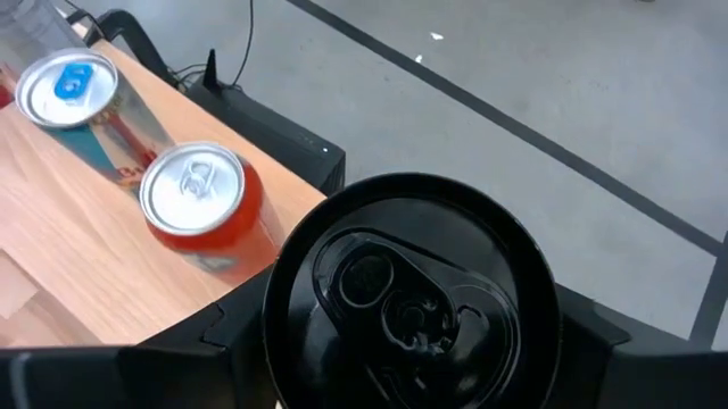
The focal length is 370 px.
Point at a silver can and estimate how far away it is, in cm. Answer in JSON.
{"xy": [76, 97], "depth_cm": 20.1}
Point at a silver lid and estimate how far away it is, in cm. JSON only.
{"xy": [193, 181], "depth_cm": 20.0}
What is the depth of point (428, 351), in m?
0.070
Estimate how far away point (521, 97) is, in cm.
169.8
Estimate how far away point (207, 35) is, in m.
1.736
